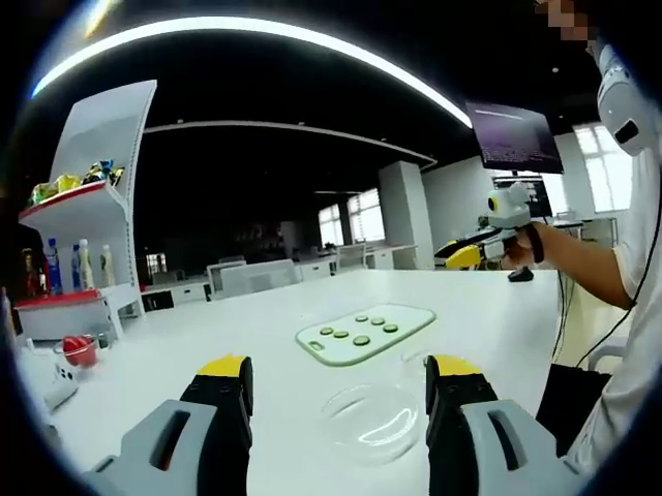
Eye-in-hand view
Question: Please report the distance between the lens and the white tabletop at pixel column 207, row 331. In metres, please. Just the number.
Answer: 0.516

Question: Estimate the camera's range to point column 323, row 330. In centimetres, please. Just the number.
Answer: 45.6

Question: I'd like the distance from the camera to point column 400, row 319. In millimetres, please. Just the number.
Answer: 461

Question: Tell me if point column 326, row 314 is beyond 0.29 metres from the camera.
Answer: yes

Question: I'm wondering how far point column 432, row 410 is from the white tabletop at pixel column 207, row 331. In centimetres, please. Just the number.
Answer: 62.9

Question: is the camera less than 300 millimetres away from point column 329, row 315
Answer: no

